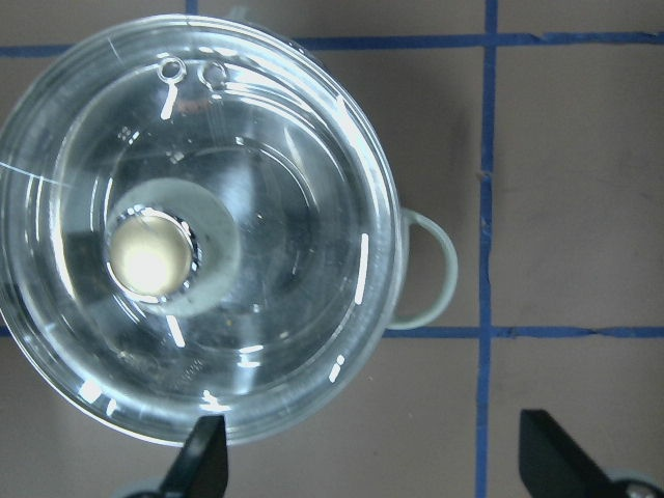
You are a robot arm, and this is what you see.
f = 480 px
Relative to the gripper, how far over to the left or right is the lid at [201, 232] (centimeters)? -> 7.6 to the left
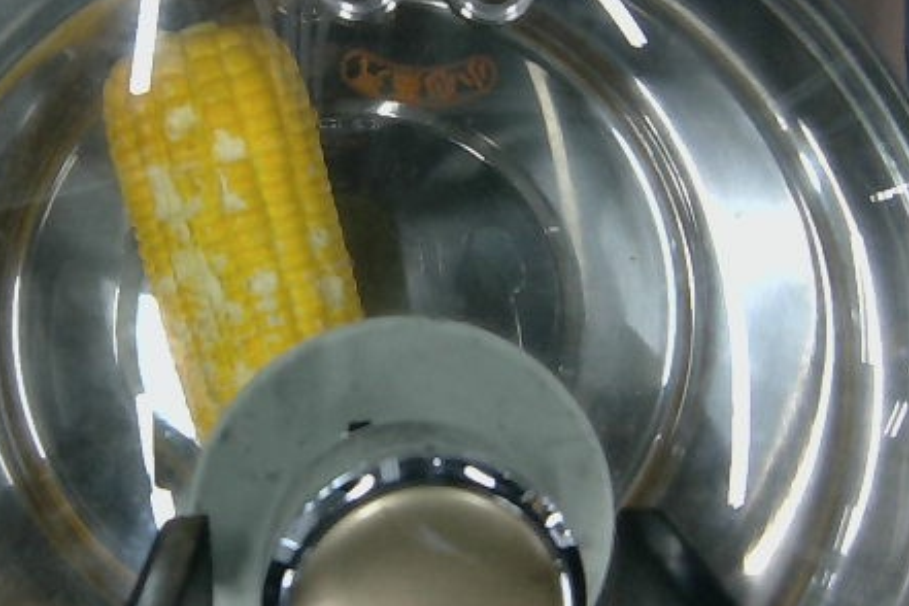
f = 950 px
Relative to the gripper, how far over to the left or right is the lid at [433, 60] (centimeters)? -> 1.2 to the right
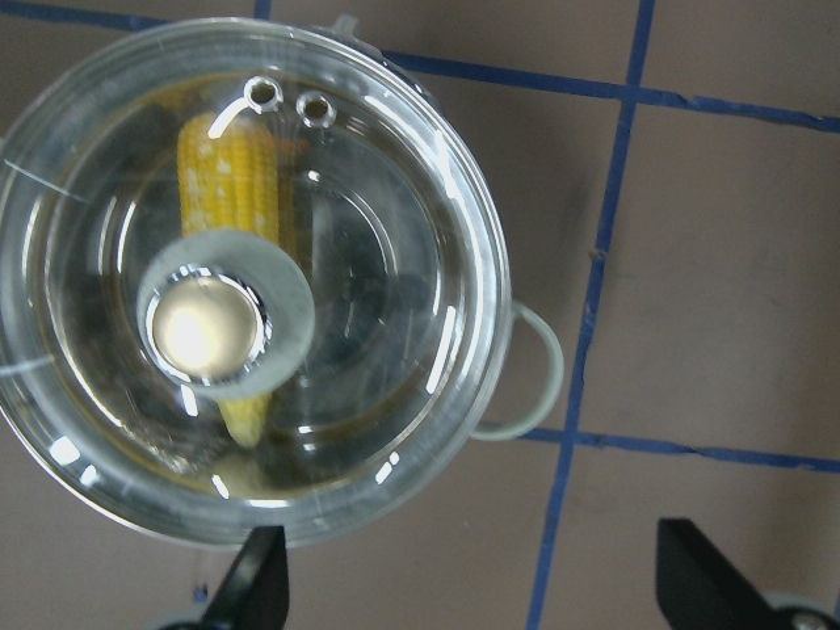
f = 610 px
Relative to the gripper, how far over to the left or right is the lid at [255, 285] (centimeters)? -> 7.5 to the left
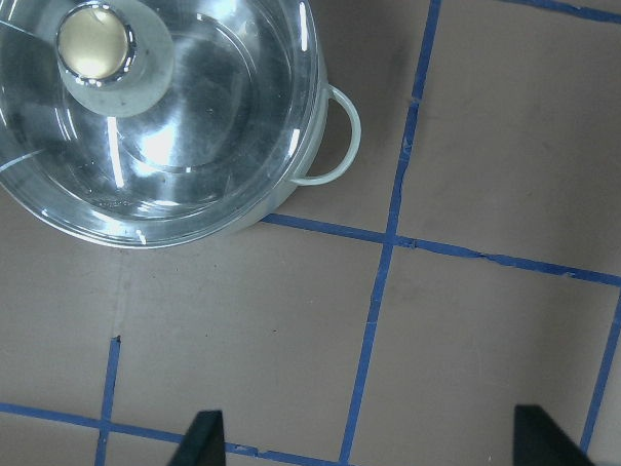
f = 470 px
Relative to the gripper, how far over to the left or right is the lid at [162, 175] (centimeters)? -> 15.5 to the left
